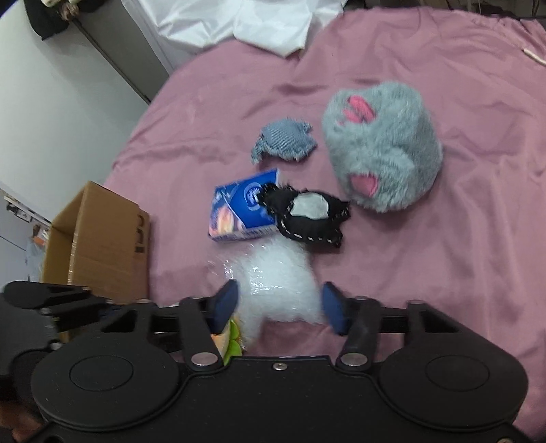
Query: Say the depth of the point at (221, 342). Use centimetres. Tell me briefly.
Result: The camera is separated from the point at (221, 342) by 15.7 centimetres.
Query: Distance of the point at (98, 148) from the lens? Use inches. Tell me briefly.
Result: The point at (98, 148) has a depth from the camera of 43.8 inches.
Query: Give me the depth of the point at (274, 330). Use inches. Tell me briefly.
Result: The depth of the point at (274, 330) is 6.7 inches.
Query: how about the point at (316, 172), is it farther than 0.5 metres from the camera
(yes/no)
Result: No.
